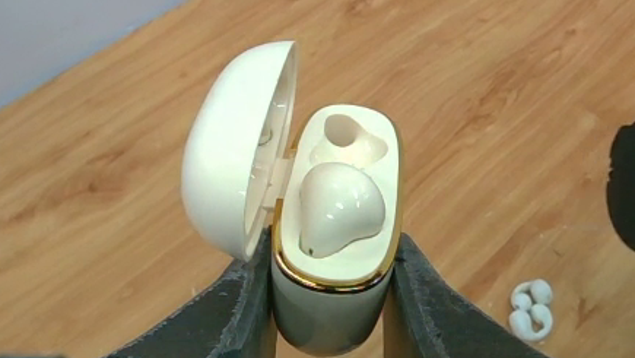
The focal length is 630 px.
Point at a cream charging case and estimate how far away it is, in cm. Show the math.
Position in the image: (257, 174)
Opposite edges: (216, 81), (386, 289)
Size in pixels = √((386 - 216)² + (289 - 81)²) = 269 px
Real size ≈ 4.7 cm
Distance from the camera = focal length × real size / size in pixels = 630 × 4.7 / 269 = 11.0 cm
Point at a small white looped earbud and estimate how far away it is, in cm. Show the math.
Position in the image: (339, 192)
Opposite edges: (299, 210), (384, 210)
Size in pixels = 384 - 299 = 85 px
Real size ≈ 1.5 cm
Distance from the camera = focal length × real size / size in pixels = 630 × 1.5 / 85 = 11.1 cm
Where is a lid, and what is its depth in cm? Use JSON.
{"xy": [240, 130], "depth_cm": 10.4}
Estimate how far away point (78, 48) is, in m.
0.620
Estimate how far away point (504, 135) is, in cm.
52.3
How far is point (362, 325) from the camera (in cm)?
11.3
